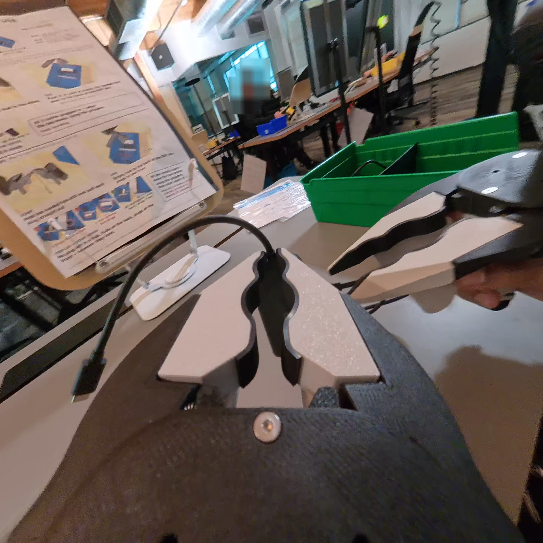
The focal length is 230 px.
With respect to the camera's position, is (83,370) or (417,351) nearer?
(83,370)

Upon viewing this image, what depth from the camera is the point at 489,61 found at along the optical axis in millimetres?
1088

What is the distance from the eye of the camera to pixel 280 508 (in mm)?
40

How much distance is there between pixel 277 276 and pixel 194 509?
0.115m

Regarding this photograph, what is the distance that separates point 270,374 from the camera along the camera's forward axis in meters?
0.270

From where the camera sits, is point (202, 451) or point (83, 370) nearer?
point (202, 451)

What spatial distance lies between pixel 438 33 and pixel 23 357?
7.753 meters

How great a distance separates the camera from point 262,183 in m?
2.784

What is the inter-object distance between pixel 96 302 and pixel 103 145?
0.407 meters

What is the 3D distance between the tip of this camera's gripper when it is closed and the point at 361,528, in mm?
129

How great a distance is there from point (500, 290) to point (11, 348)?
300.6cm

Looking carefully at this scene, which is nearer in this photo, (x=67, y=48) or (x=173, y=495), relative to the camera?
(x=173, y=495)

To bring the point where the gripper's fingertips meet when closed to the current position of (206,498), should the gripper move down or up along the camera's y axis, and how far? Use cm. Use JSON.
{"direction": "down", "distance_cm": 5.5}

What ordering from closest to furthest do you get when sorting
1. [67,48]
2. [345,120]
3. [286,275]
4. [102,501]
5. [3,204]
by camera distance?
[102,501] → [286,275] → [3,204] → [67,48] → [345,120]

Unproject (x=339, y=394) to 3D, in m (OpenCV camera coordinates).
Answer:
(0.019, 0.034, 0.062)

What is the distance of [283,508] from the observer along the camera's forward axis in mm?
40

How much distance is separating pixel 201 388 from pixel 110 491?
0.97 inches

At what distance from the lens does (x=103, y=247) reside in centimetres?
35.7

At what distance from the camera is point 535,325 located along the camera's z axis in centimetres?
21.5

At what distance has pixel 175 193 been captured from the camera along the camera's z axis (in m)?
0.415

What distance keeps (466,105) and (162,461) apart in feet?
15.598

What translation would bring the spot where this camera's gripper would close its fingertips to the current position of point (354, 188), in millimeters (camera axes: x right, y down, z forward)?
(144, -128, 240)

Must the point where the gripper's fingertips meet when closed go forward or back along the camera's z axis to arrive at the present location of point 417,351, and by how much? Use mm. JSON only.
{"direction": "forward", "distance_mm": 81}

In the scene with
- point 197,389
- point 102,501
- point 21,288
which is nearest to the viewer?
point 102,501

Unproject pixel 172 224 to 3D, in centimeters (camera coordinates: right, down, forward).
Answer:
(-17.6, -8.4, 40.6)

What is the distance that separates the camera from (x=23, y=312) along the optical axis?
1.548 m

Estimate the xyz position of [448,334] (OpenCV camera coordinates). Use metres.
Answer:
(0.182, 0.065, 0.235)
